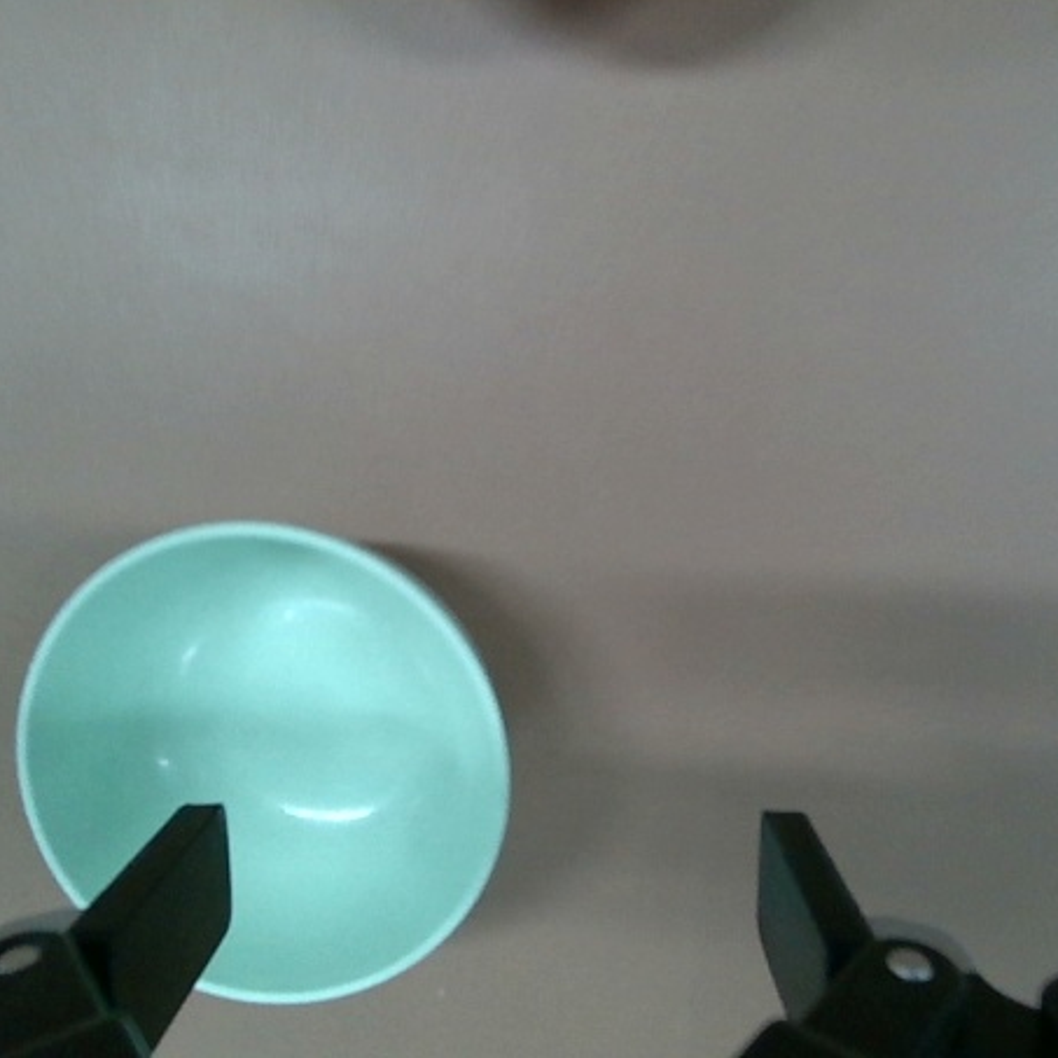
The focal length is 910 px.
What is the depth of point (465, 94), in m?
0.269
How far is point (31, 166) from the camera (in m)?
0.281
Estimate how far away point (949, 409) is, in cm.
26.9
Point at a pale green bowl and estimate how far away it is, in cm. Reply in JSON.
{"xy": [262, 671], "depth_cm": 29.3}
